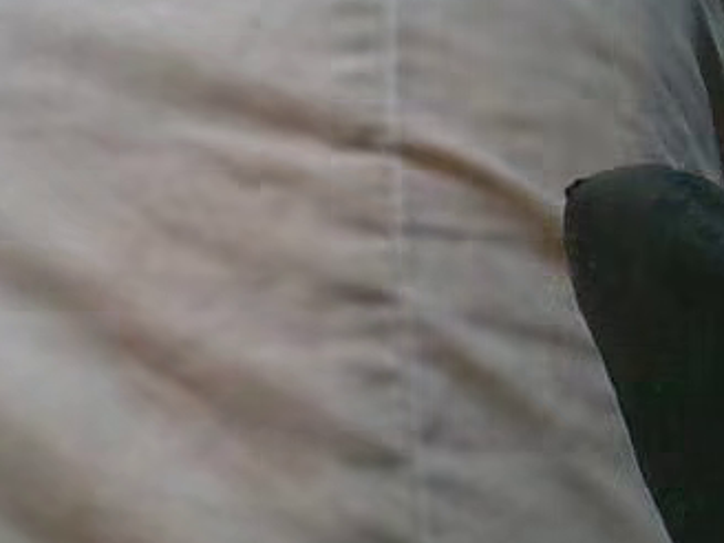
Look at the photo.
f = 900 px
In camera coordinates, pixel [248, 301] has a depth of 15.2 centimetres.
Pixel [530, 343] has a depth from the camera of 14.5 centimetres.
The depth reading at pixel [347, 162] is 16.1 centimetres.
